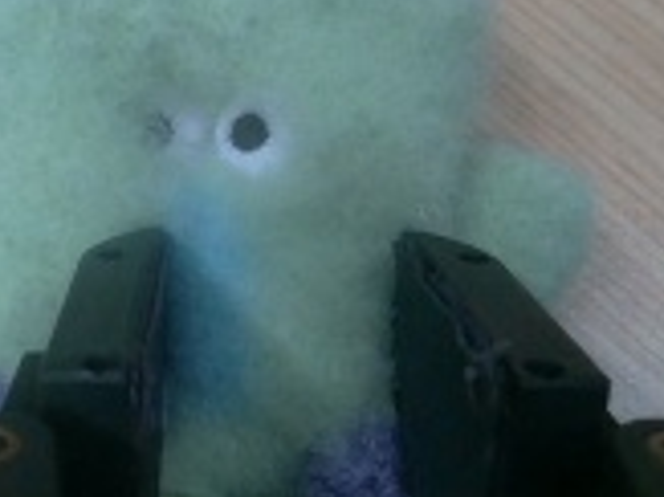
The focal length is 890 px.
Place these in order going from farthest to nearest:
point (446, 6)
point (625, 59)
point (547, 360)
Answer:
point (625, 59)
point (446, 6)
point (547, 360)

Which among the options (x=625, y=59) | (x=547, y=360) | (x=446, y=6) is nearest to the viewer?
(x=547, y=360)

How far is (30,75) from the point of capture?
8.6cm

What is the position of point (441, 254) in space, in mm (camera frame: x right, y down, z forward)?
(10, 1, 87)

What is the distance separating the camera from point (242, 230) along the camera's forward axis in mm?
88

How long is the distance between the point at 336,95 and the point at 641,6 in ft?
0.224

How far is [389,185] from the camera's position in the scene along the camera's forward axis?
9.1 cm

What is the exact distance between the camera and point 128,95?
8.8 centimetres

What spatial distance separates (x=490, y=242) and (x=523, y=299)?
0.066 feet

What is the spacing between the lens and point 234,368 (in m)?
0.087

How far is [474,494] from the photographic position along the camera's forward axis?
0.072 m

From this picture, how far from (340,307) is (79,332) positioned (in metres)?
0.028

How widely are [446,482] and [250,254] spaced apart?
0.028 metres

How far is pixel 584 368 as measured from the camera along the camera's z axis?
0.234 ft

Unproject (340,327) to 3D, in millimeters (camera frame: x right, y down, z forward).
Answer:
(0, 8, 89)

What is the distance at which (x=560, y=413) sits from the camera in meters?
0.069

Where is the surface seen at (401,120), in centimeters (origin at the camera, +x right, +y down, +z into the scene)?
(0.7, -1.3, 9.1)

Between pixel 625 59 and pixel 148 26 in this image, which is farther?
pixel 625 59

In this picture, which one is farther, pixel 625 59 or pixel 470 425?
pixel 625 59

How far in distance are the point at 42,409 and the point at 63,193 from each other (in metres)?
0.030

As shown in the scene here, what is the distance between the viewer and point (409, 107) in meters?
0.092

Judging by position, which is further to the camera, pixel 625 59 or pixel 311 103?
pixel 625 59
